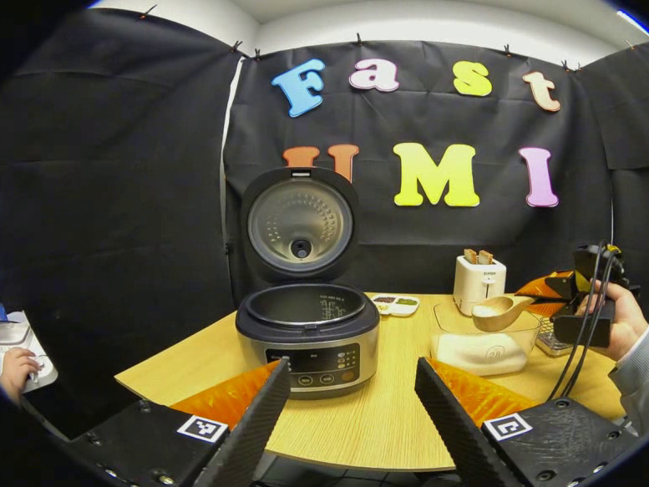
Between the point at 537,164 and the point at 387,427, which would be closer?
the point at 387,427

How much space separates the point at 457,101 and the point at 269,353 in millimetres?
1195

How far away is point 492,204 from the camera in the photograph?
871 mm

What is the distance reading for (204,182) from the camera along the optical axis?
1054 mm

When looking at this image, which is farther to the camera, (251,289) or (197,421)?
(251,289)

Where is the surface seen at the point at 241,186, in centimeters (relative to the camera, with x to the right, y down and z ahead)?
(-36.8, -28.1, 111.2)

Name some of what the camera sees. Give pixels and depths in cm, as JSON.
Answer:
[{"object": "cooker", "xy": [307, 333], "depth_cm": 32.6}]

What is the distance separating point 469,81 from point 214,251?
143.0 cm

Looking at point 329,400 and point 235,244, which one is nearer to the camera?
point 329,400

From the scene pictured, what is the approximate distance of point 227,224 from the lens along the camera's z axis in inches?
44.81

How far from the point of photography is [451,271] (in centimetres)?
93.3

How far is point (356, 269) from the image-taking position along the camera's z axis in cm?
102.4

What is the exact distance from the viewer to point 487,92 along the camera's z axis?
33.15 inches

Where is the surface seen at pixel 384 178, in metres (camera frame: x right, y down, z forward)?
(0.228, -0.289, 0.988)

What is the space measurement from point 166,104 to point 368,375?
1.23m

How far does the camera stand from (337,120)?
1.02 m

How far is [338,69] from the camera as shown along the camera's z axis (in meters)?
0.99

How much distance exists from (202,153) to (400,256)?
97.4 centimetres
